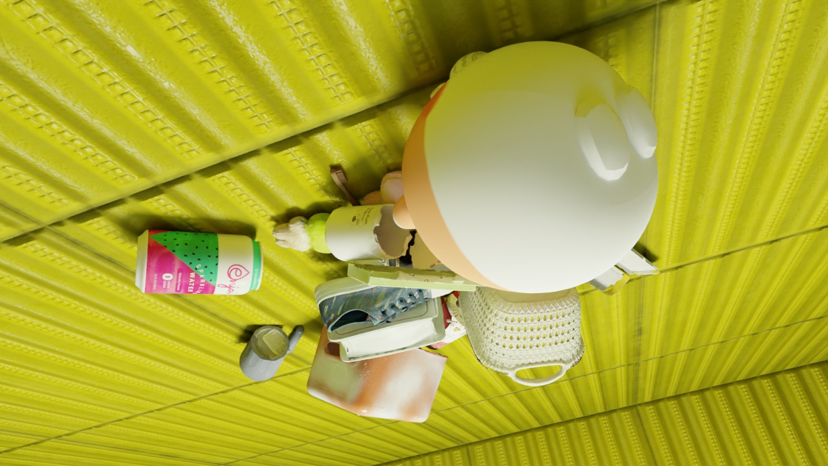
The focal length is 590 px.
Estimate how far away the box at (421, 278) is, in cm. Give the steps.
Edges: (347, 272), (477, 284)
True size ~ 18.1 cm
Size in pixels = sqrt((477 - 347)**2 + (284 - 272)**2) = 131 px
Distance from the camera = focal length * true size / size in pixels = 590 * 18.1 / 131 = 81.5 cm
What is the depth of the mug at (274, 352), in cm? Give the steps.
Edges: (244, 374), (303, 327)
True size ~ 15.7 cm
Size in pixels = sqrt((303 - 244)**2 + (374 - 327)**2) = 75 px
Distance from the camera = focal length * true size / size in pixels = 590 * 15.7 / 75 = 123.5 cm
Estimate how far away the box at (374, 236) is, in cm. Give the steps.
Edges: (325, 238), (413, 234)
True size ~ 11.8 cm
Size in pixels = sqrt((413 - 325)**2 + (238 - 234)**2) = 88 px
Distance from the camera = focal length * true size / size in pixels = 590 * 11.8 / 88 = 79.1 cm
